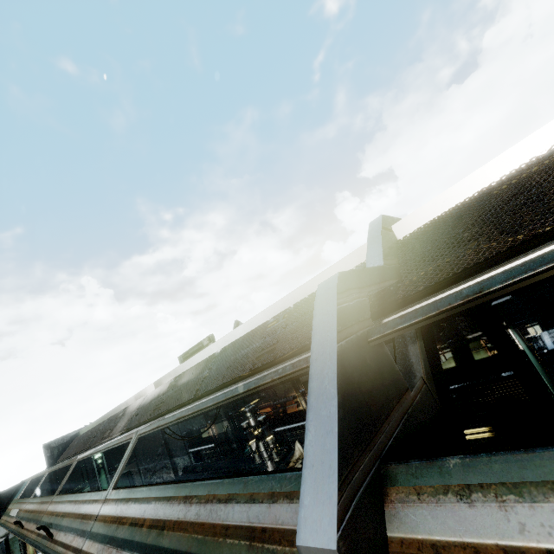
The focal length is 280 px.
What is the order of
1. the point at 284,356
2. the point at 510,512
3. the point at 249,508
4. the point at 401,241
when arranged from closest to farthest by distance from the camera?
the point at 510,512
the point at 249,508
the point at 401,241
the point at 284,356

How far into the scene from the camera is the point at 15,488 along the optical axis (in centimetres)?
1202

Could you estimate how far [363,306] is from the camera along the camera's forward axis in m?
1.78

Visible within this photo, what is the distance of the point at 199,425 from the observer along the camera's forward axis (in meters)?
15.9

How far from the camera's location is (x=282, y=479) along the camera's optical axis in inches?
58.7

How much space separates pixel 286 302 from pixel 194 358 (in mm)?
3093

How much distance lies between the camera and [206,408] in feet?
8.72

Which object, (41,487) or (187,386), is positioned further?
(41,487)

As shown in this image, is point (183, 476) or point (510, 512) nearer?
point (510, 512)

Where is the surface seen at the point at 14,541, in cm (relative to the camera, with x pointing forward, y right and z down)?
(599, -568, 572)

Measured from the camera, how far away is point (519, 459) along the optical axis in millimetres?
854

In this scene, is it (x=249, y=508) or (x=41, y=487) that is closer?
(x=249, y=508)

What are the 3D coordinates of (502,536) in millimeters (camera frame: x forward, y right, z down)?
(791, 644, 740)

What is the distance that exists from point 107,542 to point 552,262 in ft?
13.2

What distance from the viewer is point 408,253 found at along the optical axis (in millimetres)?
2805

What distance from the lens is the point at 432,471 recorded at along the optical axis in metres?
1.00

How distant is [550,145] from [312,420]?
315 cm

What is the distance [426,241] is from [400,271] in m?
0.40

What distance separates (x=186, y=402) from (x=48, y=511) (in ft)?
11.4

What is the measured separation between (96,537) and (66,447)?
13356 mm

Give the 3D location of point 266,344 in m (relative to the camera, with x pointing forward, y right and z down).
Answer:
(3.89, -0.15, 0.94)

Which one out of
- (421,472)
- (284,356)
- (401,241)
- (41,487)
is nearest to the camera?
(421,472)

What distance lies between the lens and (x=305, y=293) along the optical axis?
423 cm
